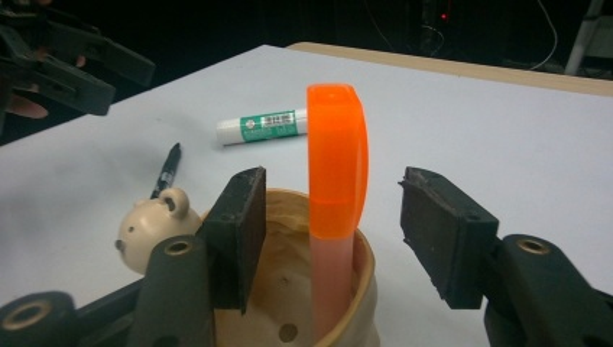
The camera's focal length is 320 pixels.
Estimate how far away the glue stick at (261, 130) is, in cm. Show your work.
True span ≈ 2.6 cm
Endpoints: (260, 114), (263, 140)
Span in pixels = sqrt((263 - 260)^2 + (140 - 114)^2) = 26 px
Distance = focal length * true span / span in pixels = 320 * 2.6 / 26 = 32.0 cm
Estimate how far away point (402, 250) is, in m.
0.19
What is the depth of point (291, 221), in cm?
14.0
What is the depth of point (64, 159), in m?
0.36
